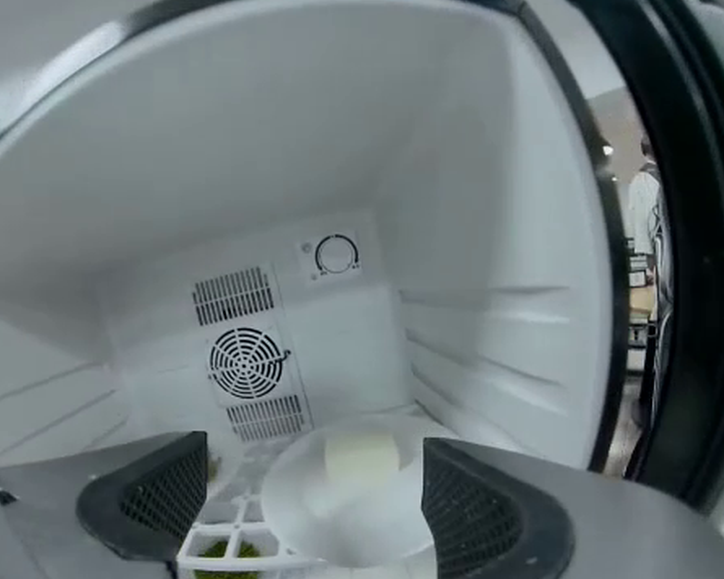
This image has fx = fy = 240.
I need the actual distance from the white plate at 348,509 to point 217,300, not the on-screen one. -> 22.9 centimeters
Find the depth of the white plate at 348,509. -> Maybe 12.2 centimeters.
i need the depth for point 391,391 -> 26.4 centimeters, roughly.
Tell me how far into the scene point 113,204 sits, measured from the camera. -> I'd say 9.9 centimeters.
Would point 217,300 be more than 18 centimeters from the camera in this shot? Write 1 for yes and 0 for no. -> 1
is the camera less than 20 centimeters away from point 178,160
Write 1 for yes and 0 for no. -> 1
